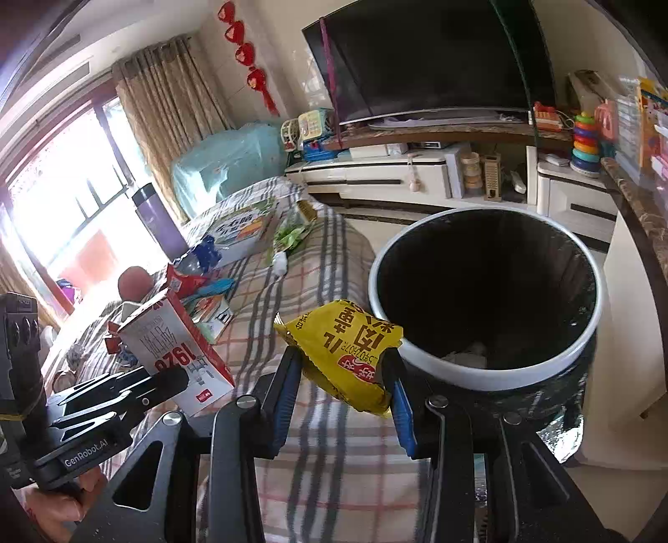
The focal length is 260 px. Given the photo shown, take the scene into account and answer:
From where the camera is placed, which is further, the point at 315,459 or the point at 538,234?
the point at 538,234

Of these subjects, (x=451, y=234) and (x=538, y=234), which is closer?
(x=538, y=234)

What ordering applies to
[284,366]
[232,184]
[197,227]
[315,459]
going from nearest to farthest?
[284,366]
[315,459]
[197,227]
[232,184]

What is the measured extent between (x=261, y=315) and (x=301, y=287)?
0.174 ft

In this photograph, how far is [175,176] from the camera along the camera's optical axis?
1.802 m

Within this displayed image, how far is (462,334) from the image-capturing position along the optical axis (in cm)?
30.1

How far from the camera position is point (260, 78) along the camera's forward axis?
1.392m

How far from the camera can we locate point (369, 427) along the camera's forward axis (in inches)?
5.64

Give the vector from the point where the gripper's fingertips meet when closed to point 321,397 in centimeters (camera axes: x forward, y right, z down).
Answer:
(4.6, -1.4, 4.4)

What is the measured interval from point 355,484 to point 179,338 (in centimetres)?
14.0

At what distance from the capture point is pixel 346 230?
363 mm

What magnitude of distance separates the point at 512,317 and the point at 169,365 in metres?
0.346

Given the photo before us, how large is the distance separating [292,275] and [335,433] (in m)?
0.190

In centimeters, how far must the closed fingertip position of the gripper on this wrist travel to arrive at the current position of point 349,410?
5.3

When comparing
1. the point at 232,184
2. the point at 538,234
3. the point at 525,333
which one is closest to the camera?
the point at 538,234

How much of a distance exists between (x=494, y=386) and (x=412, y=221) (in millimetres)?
1188

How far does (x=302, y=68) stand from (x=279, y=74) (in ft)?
0.676

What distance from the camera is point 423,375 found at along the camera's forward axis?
5.94 inches

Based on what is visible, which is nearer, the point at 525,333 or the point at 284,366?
the point at 284,366

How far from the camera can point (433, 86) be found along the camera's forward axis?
85.9cm

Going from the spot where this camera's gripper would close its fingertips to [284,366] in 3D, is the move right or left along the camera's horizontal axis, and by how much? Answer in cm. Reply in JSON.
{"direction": "left", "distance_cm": 2.3}

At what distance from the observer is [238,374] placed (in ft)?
0.693

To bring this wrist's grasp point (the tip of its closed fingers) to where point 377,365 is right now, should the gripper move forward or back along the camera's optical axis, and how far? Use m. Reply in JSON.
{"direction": "back", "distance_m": 0.031}

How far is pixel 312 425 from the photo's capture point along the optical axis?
0.155 meters

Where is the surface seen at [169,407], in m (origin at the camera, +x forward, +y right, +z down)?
(0.205, -0.178, 0.126)

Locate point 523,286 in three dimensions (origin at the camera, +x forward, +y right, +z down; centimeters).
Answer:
(24.0, 21.1, 0.0)

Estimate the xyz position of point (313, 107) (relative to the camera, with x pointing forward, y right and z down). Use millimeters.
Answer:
(1562, -188, -1319)
